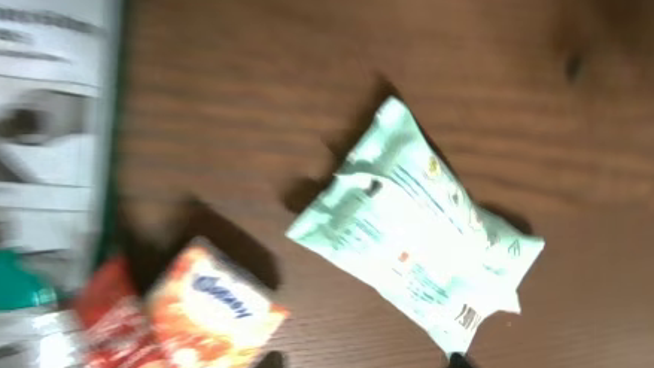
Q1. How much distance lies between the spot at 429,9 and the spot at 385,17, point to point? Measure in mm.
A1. It comes to 26mm.

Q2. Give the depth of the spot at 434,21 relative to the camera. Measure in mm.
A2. That's 256mm.

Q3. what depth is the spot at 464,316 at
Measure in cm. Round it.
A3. 25cm.

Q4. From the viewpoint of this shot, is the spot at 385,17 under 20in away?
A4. Yes

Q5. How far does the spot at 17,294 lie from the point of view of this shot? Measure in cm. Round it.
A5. The depth is 18cm.

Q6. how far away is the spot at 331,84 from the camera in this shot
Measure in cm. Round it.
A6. 24cm from the camera.

